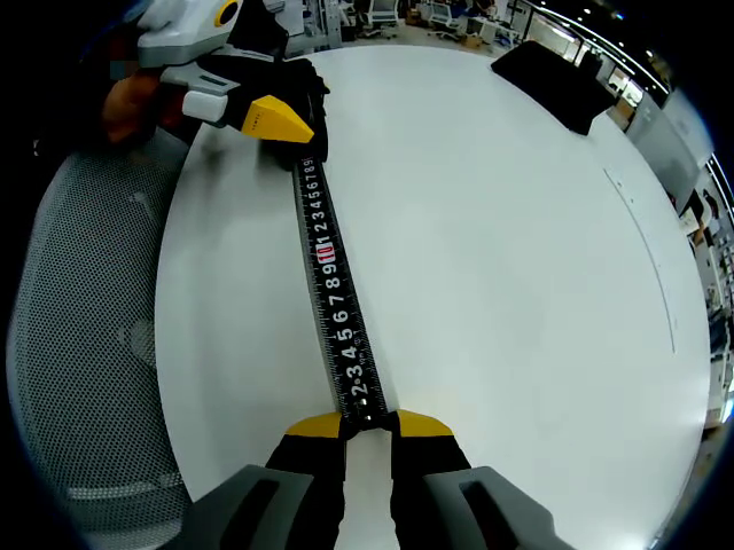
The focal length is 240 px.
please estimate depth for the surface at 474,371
0.13 m from the camera.

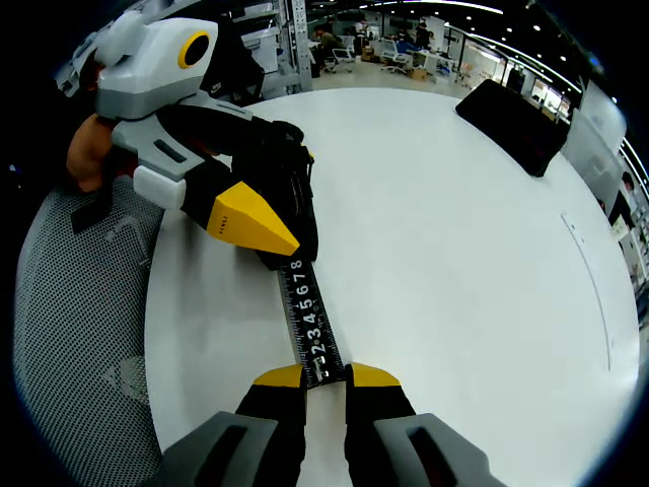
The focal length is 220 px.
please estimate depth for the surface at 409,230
0.18 m from the camera.

